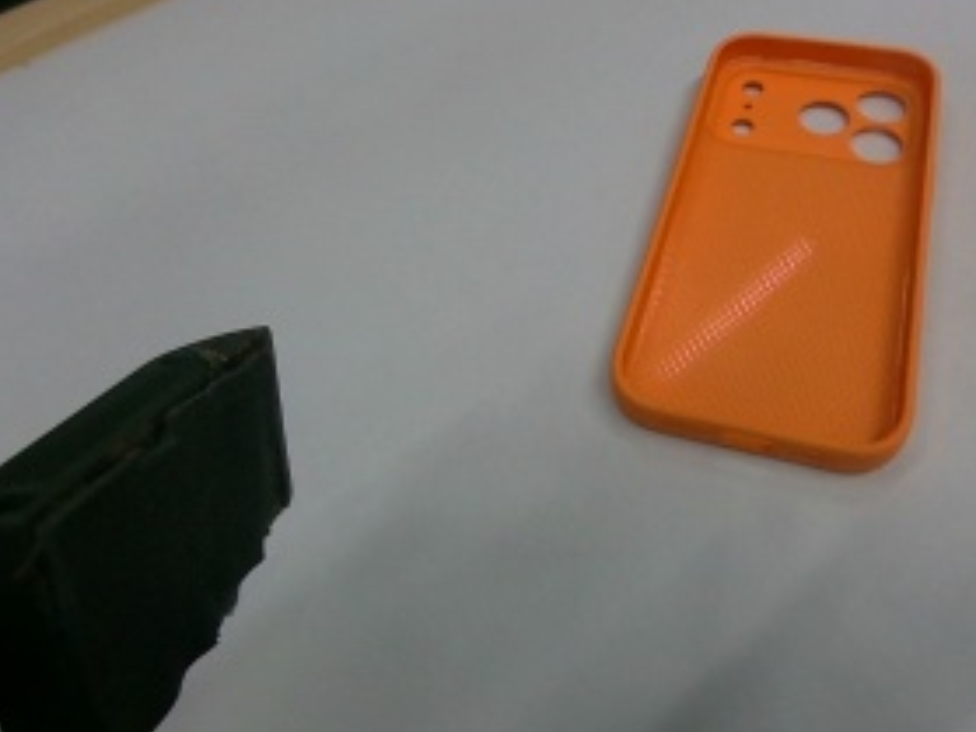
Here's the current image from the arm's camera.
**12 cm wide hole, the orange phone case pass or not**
yes

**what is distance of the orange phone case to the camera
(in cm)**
From where the picture was taken, the orange phone case is about 20.3 cm away.

